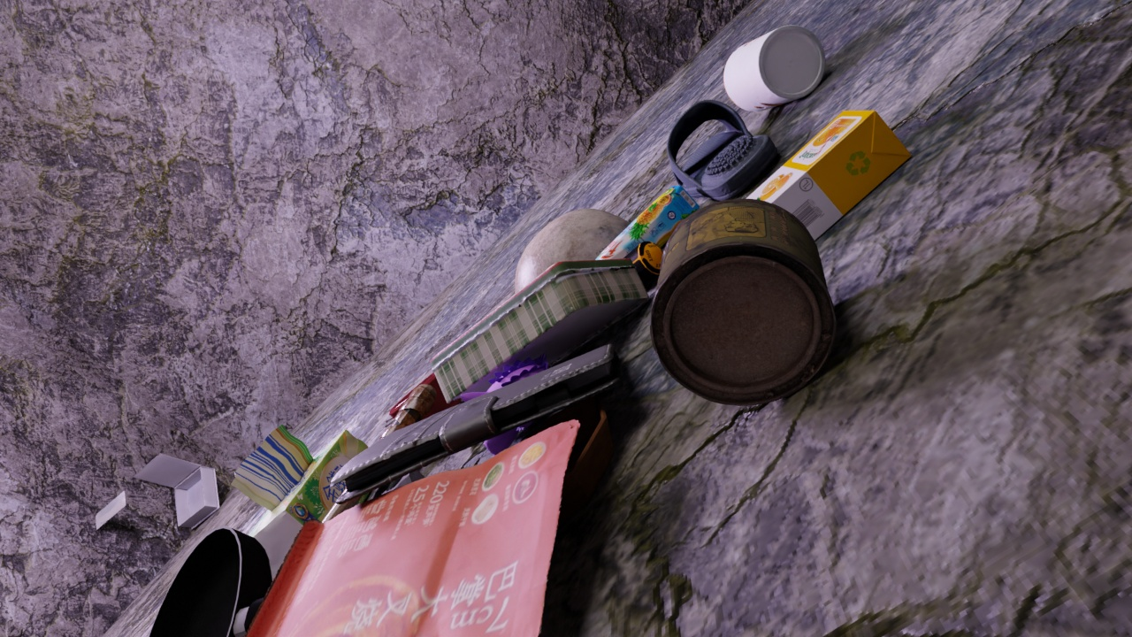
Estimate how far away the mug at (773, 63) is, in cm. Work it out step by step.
Edges: (724, 88), (823, 49)
Physical size parallel to the image plane ≈ 12.3 cm
Size in the image = √((823 − 724)² + (88 − 49)²) = 106 px
Focal length ≈ 810 px
Distance = focal length × physical size / size in the image = 810 × 12.3 / 106 = 94.0 cm
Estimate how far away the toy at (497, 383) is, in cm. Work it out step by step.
Edges: (542, 357), (492, 454)
Physical size parallel to the image plane ≈ 9.6 cm
Size in the image = √((542 − 492)² + (454 − 357)²) = 109 px
Distance = focal length × physical size / size in the image = 810 × 9.6 / 109 = 71.3 cm
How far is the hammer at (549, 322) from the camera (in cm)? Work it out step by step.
Edges: (443, 393), (660, 245)
Physical size parallel to the image plane ≈ 28.3 cm
Size in the image = √((660 − 443)² + (393 − 245)²) = 263 px
Distance = focal length × physical size / size in the image = 810 × 28.3 / 263 = 87.2 cm
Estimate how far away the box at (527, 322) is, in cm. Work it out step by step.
Edges: (443, 397), (634, 263)
Physical size parallel to the image plane ≈ 22.0 cm
Size in the image = √((634 − 443)² + (397 − 263)²) = 233 px
Distance = focal length × physical size / size in the image = 810 × 22.0 / 233 = 76.5 cm
